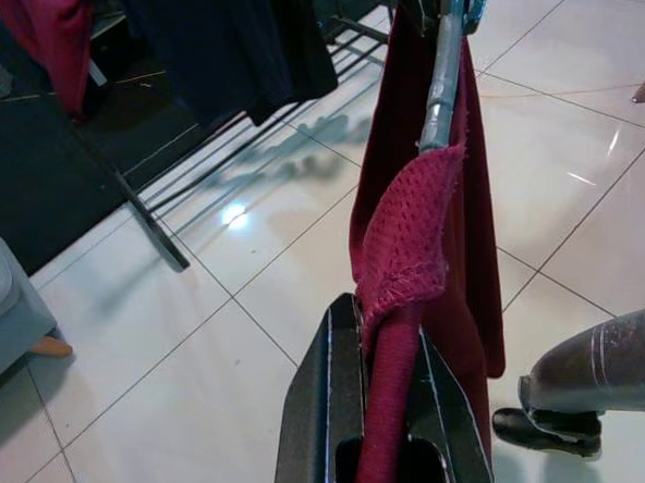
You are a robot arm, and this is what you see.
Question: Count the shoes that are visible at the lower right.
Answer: There is one shoe visible there.

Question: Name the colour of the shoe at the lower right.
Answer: The shoe is black.

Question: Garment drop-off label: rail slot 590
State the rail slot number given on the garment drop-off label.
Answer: Slot 590

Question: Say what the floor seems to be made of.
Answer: Glossy tiles

Question: whats closer to the camera the surface at (159,247) or the red fabric near (403,257)
Answer: the red fabric near (403,257)

